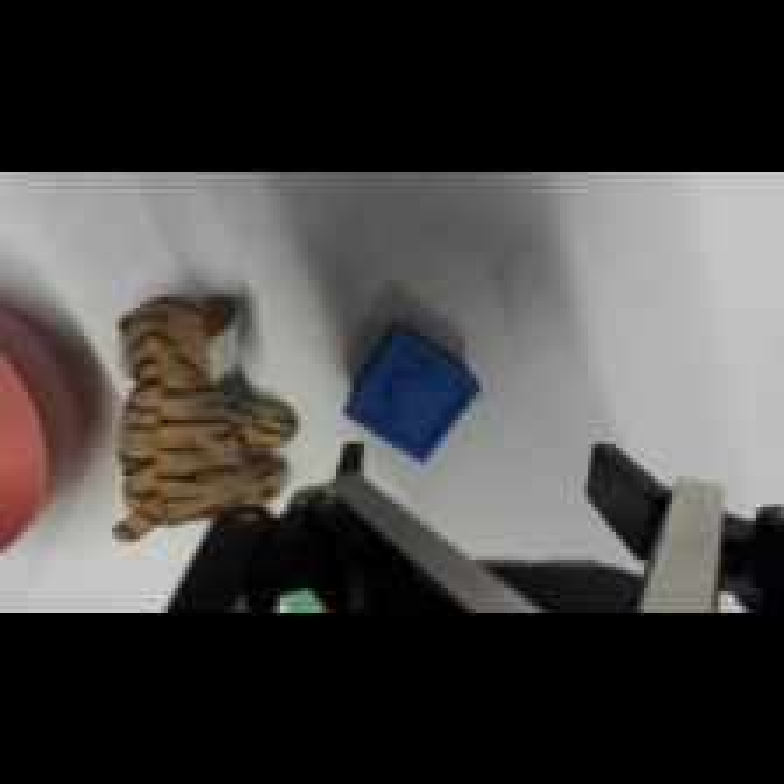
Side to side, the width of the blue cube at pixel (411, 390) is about 5.7 centimeters.
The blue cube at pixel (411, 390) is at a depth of 22.7 centimeters.
